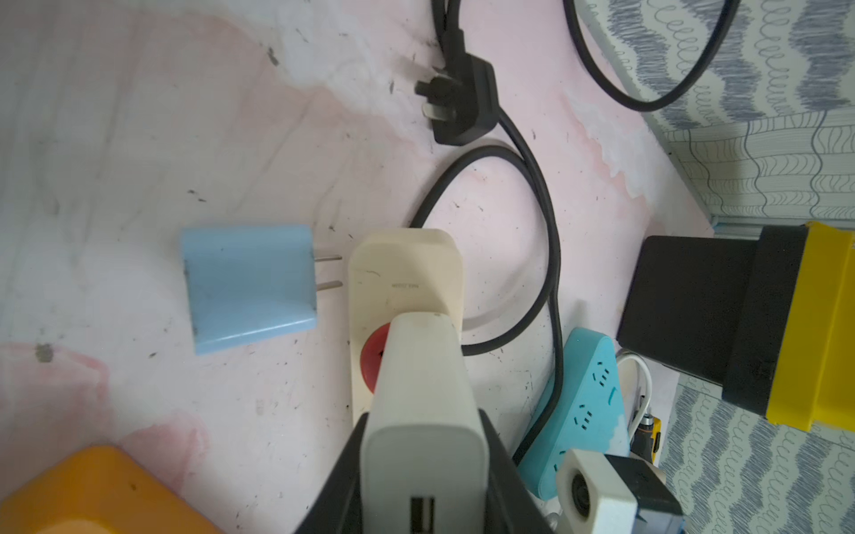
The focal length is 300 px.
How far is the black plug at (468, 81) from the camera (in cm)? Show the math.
Physical size ≈ 3.4 cm
Edge pixels: (427, 100), (493, 71)
Size in pixels = √((493 − 427)² + (100 − 71)²) = 72 px
Depth = focal length × physical size ÷ size in pixels = 300 × 3.4 ÷ 72 = 14.2 cm
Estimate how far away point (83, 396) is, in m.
0.10
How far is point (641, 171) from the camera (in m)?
0.35
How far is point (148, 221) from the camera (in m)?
0.11
